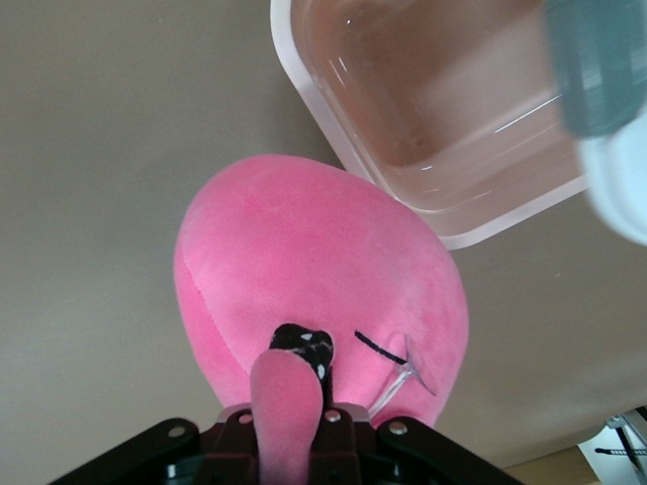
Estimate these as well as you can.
depth reading for the toy at [303, 282]	16.7 cm.
the spot at pixel [496, 94] depth (from camera)	37.9 cm.
depth of the spot at pixel [352, 393]	15.7 cm.
closer to camera (the spot at pixel [192, 289] vs the spot at pixel [620, 341])	The spot at pixel [192, 289].
viewer distance to the spot at pixel [518, 361]	49.9 cm.
greater camera distance (the spot at pixel [265, 464], the spot at pixel [601, 103])	The spot at pixel [601, 103].
